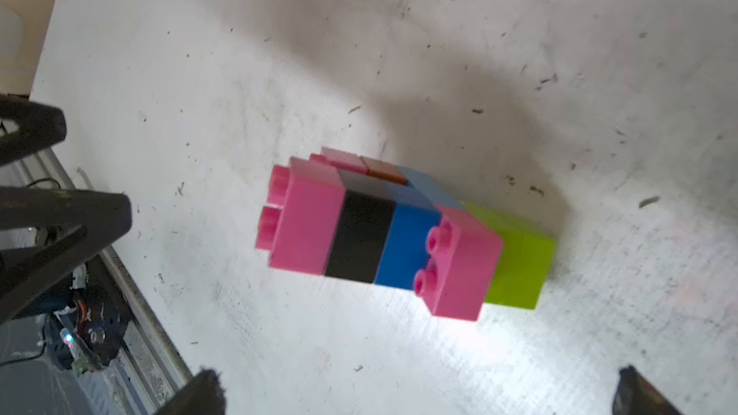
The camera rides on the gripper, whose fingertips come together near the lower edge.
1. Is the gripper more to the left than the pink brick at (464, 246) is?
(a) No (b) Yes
(b)
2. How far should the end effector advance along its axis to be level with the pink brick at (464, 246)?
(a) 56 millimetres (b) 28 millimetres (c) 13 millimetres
(a)
